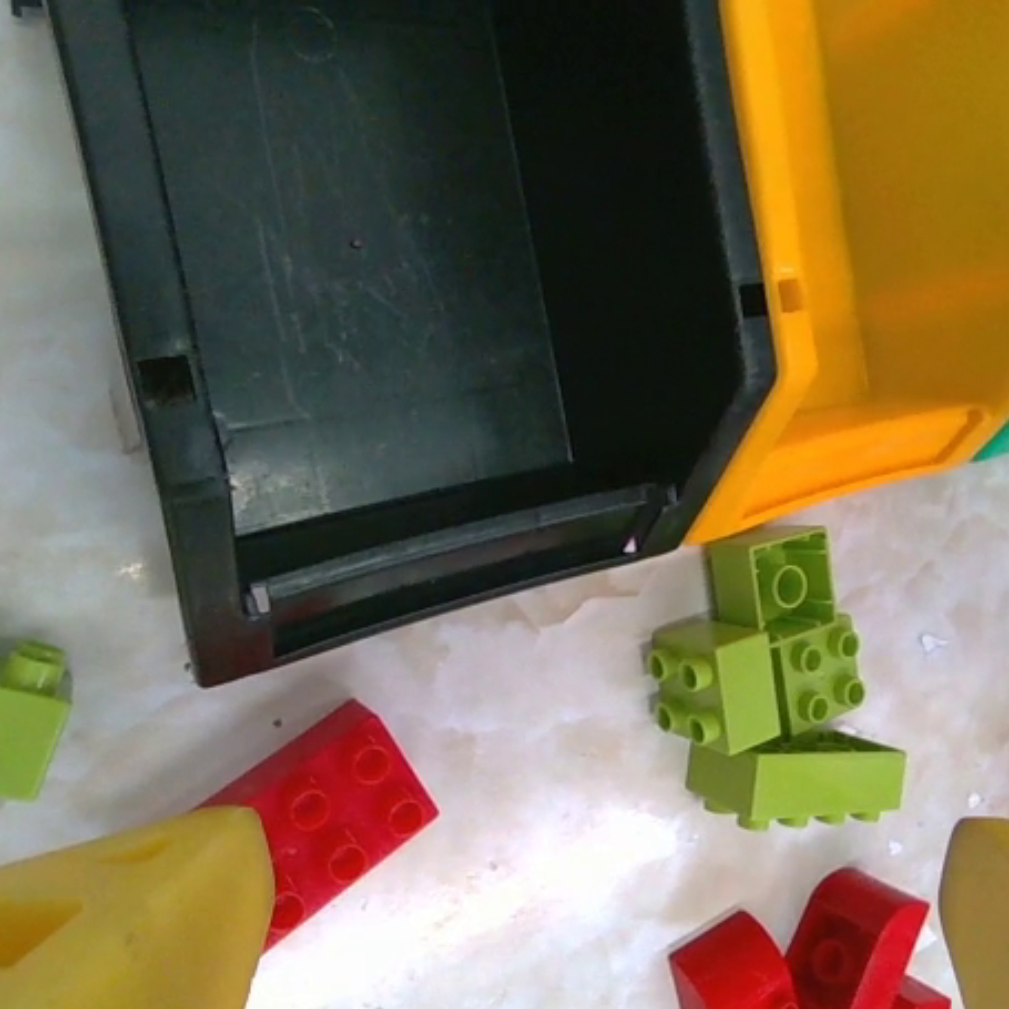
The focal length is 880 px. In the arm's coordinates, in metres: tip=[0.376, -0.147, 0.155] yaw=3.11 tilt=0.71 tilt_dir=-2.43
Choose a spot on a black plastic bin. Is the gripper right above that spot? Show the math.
Black plastic bin: pixel (429, 245)
Where the gripper would land: (295, 680)
Offset right in the picture ~ 0.031 m
Offset up in the picture ~ 0.110 m
Picture right, in the arm's axes = (cos(yaw), sin(yaw)) = (cos(3.11), sin(3.11)) = (-1.000, 0.032)
Picture up, in the arm's axes = (-sin(yaw), cos(yaw)) = (-0.032, -1.000)
Move = offset right * picture right + offset up * picture up = 0.031 * (-1.000, 0.032) + 0.110 * (-0.032, -1.000) = (-0.035, -0.109) m
Target = tip + move = (0.376, -0.147) + (-0.035, -0.109) = (0.341, -0.256) m
Length of the move = sqrt((-0.035)**2 + (-0.109)**2) = 0.114 m
Lined up (within 0.02 m)? 0.114 >= 0.02, so no
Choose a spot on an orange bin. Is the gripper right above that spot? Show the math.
Orange bin: pixel (908, 134)
Where the gripper would land: (295, 680)
Offset right in the picture ~ 0.174 m
Offset up in the picture ~ 0.163 m
Picture right, in the arm's axes = (cos(yaw), sin(yaw)) = (cos(3.11), sin(3.11)) = (-1.000, 0.032)
Picture up, in the arm's axes = (-sin(yaw), cos(yaw)) = (-0.032, -1.000)
Move = offset right * picture right + offset up * picture up = 0.174 * (-1.000, 0.032) + 0.163 * (-0.032, -1.000) = (-0.179, -0.157) m
Target = tip + move = (0.376, -0.147) + (-0.179, -0.157) = (0.197, -0.304) m
Length of the move = sqrt((-0.179)**2 + (-0.157)**2) = 0.238 m
Lined up (within 0.02 m)? 0.238 >= 0.02, so no
